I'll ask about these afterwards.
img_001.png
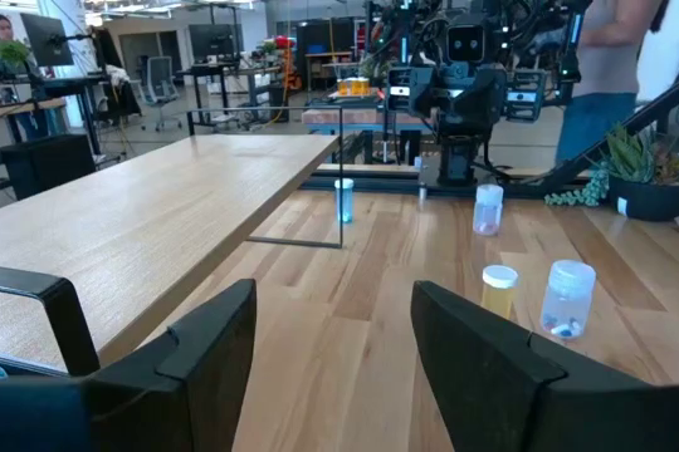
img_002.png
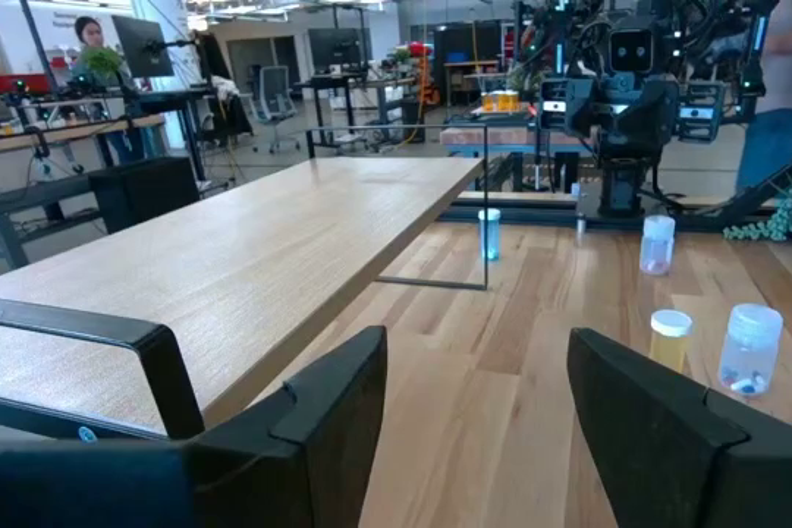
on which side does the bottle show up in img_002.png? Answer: Right.
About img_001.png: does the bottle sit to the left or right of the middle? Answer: Right.
